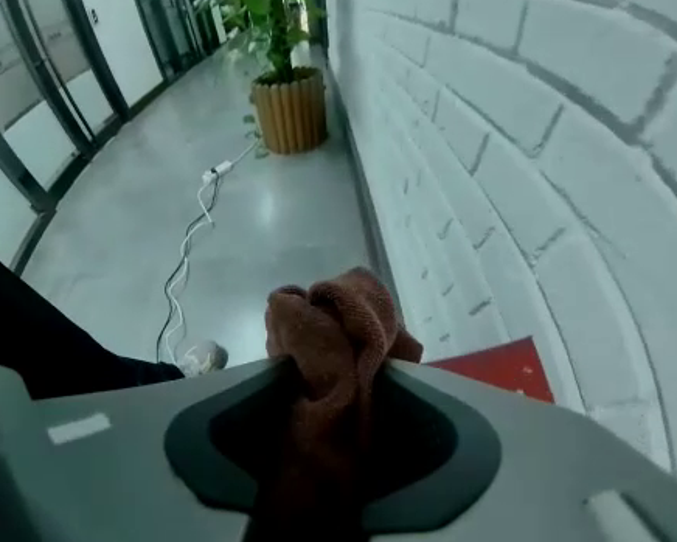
The distance separating the red extinguisher box near (506, 370) and the bunched brown cloth near (336, 320) is roughly 9 centimeters.
Along the camera's viewing axis, the bunched brown cloth near (336, 320) is 10 centimeters out.
A straight line from the surface at (187, 325) to the surface at (280, 152) would be 94 centimeters long.
Seen from the camera, the red extinguisher box near (506, 370) lies at a depth of 10 centimeters.
The distance between the lens and the surface at (280, 152) is 114 centimeters.
